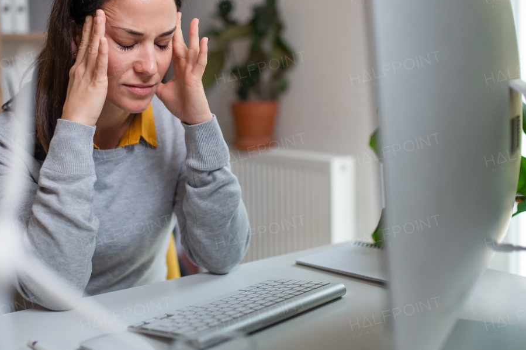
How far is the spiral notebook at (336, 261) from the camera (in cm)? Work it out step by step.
Endpoints: (296, 259), (386, 279)
Real size ≈ 13.6 cm
Size in pixels = √((386 - 296)² + (279 - 259)²) = 92 px
Focal length ≈ 520 px
Depth = focal length · real size / size in pixels = 520 · 13.6 / 92 = 76.9 cm
